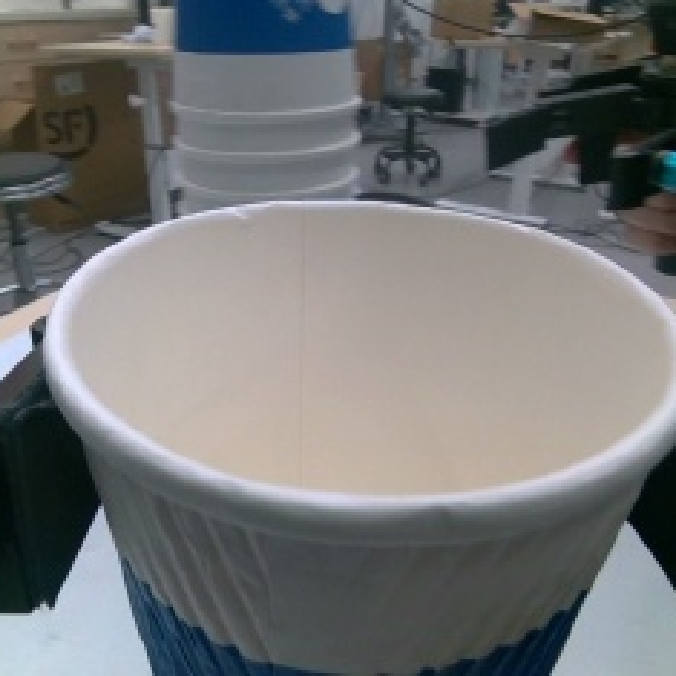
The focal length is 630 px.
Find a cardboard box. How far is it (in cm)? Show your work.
Pixel: (76, 122)
Opposite edges: (54, 64), (76, 224)
Size in pixels = √((76 − 54)² + (224 − 64)²) = 162 px
Physical size ≈ 62.5 cm
Depth = focal length × physical size ÷ size in pixels = 630 × 62.5 ÷ 162 = 243.1 cm
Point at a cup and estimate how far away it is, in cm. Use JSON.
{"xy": [372, 519], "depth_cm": 5.1}
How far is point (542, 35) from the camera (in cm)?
218.8
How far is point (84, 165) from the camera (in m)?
2.583
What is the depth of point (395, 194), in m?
3.074
